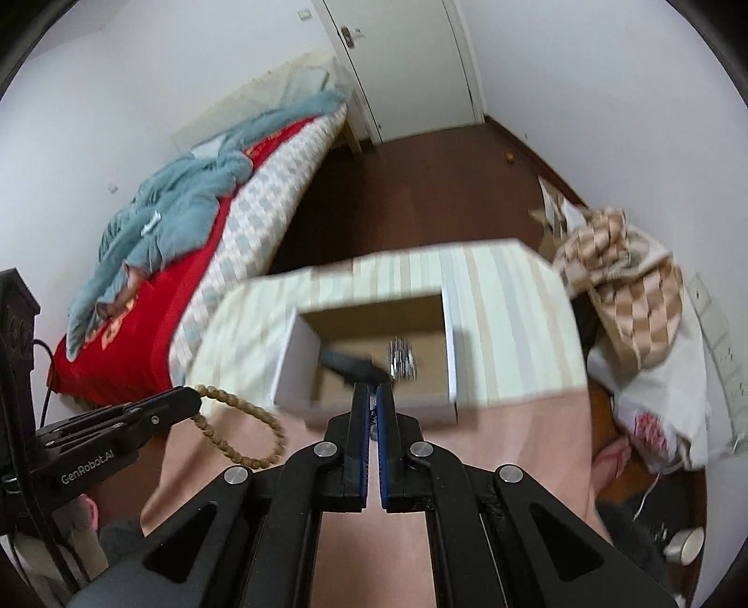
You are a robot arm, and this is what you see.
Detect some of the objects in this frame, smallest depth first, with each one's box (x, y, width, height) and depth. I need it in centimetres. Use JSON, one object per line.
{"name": "silver metal object", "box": [224, 466, 24, 19], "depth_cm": 6.4}
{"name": "silver metal object", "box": [499, 464, 24, 19], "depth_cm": 6.5}
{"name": "silver metal object", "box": [314, 441, 24, 16], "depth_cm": 7.8}
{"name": "silver metal object", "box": [410, 441, 24, 16], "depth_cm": 7.8}
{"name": "bed", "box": [141, 241, 466, 367], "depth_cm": 25.7}
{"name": "black plastic object", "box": [319, 349, 73, 42], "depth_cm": 28.7}
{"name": "striped tablecloth", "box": [187, 240, 399, 168], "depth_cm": 29.9}
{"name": "white cardboard box", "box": [271, 292, 186, 134], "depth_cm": 31.8}
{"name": "silver metal object", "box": [387, 337, 30, 44], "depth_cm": 32.3}
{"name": "bed", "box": [50, 53, 300, 352], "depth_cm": 43.9}

